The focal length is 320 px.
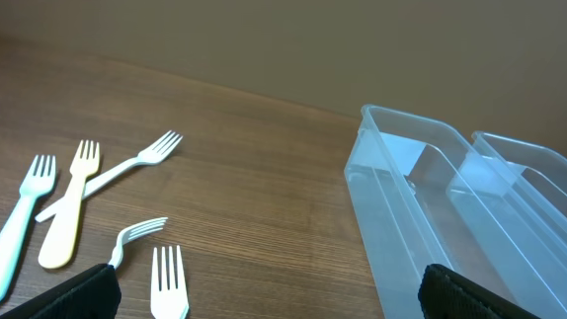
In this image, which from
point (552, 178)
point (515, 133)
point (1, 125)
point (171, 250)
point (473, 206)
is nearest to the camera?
point (171, 250)

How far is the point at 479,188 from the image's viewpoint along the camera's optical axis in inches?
16.76

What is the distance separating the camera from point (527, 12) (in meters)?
0.528

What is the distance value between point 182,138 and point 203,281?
21.8cm

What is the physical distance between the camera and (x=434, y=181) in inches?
18.20

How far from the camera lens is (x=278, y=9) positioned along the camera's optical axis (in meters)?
0.528

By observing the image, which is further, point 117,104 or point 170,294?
point 117,104

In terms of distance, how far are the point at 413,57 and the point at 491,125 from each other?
0.741 feet

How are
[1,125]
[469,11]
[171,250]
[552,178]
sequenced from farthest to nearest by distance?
[469,11] > [552,178] > [1,125] > [171,250]

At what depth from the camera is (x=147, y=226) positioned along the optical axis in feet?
0.909

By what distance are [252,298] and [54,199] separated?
0.204m

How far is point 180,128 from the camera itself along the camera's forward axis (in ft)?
1.447

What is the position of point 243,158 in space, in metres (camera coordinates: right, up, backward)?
(-0.053, 0.001, -0.422)

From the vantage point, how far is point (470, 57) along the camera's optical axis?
569 millimetres

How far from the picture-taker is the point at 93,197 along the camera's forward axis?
0.988 feet

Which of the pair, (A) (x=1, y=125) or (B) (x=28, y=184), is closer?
(B) (x=28, y=184)

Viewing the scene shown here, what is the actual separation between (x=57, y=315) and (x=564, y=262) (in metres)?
0.487

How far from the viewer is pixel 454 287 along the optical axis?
80 mm

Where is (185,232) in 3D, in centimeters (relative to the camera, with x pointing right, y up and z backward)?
(-9.2, -6.9, -29.6)

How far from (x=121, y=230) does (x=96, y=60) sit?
402 millimetres

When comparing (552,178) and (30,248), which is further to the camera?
(552,178)

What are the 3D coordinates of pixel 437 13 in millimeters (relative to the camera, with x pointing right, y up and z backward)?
(248, 237, -530)

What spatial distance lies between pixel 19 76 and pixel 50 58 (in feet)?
0.276
